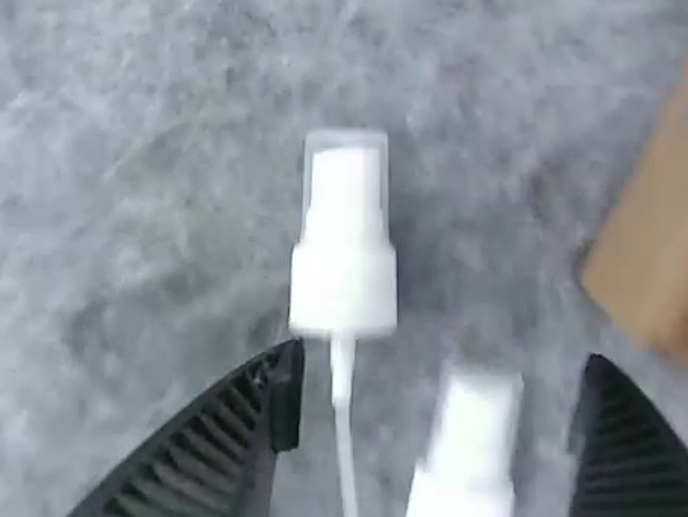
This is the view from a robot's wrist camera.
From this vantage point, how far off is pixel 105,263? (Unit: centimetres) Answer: about 19.2 cm
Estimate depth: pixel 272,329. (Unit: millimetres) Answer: about 190 mm
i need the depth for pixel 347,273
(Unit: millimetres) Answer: about 157 mm
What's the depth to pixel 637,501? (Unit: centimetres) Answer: about 9.3 cm
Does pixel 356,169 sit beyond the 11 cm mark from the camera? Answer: yes
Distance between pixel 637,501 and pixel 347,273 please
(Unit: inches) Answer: about 3.2 in
